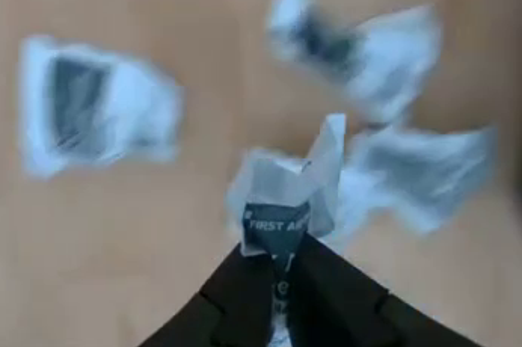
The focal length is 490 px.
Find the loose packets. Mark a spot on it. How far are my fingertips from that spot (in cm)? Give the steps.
Where the fingertips would meet: at (274, 250), depth ≈ 10.9 cm
Loose packets: at (92, 103), depth ≈ 17.0 cm
Ahead = object depth - fingertip depth = 17.0 - 10.9 = 6.1 cm
Right of the fingertips ≈ -5.7 cm
Down from the fingertips ≈ -4.1 cm
Total distance = √(ahead² + right² + down²) = √(6.1² + (-5.7)² + (-4.1)²) = 9.3 cm
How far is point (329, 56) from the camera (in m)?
0.159
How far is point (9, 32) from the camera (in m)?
0.166
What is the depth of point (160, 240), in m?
0.196
